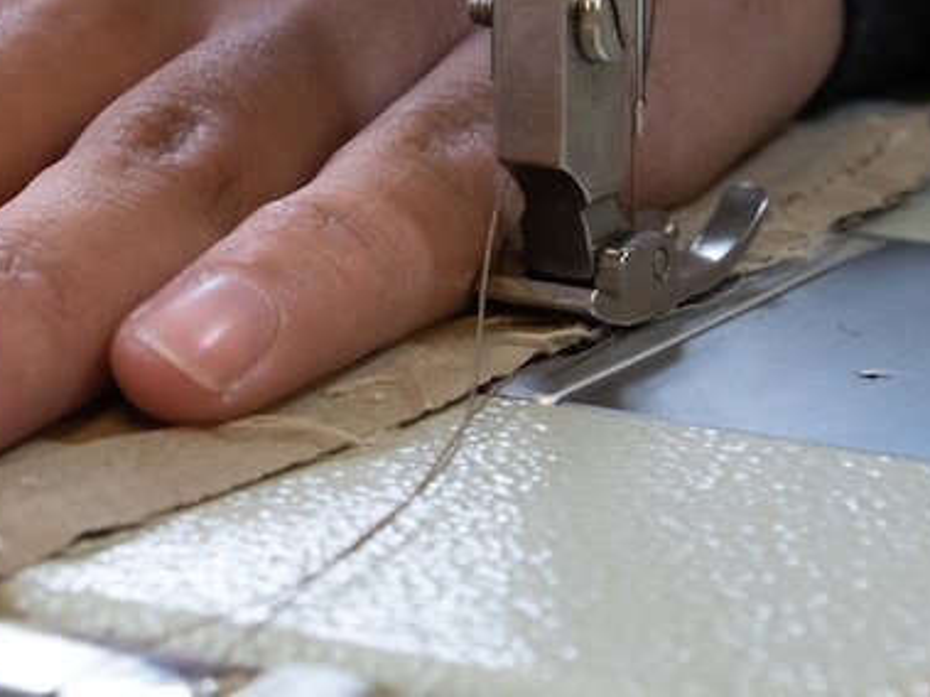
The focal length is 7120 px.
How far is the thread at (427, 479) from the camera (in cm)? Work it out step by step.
Endpoints: (505, 189), (257, 629)
Real size ≈ 3.8 cm
Size in pixels = √((505 − 257)² + (629 − 189)²) = 505 px
Depth = focal length × real size ÷ size in pixels = 7120 × 3.8 ÷ 505 = 53.6 cm
